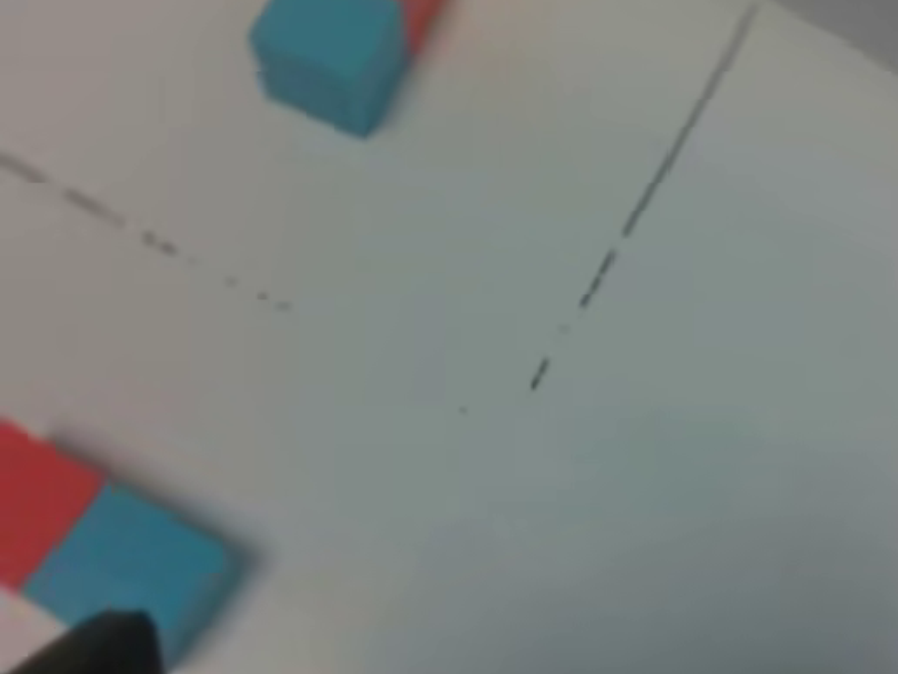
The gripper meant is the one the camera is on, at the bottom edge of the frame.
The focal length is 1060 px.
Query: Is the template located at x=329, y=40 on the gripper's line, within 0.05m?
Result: No
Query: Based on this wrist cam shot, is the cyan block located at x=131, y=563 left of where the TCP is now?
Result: Yes
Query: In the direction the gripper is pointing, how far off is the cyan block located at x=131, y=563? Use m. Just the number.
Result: 0.171
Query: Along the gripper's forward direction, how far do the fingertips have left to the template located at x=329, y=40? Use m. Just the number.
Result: 0.299
